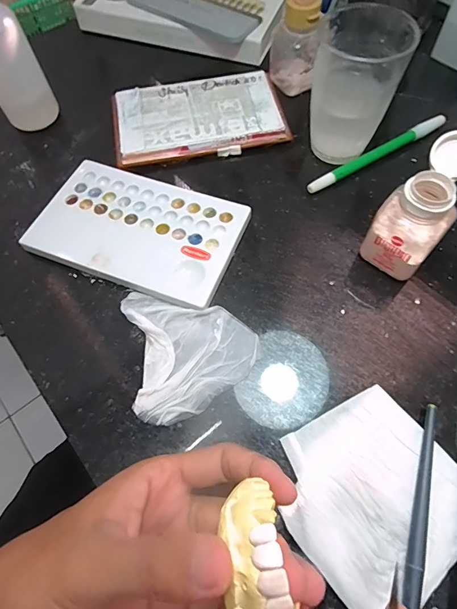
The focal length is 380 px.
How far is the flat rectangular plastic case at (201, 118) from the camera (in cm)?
34.5
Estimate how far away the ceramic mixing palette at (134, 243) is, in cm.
29.2
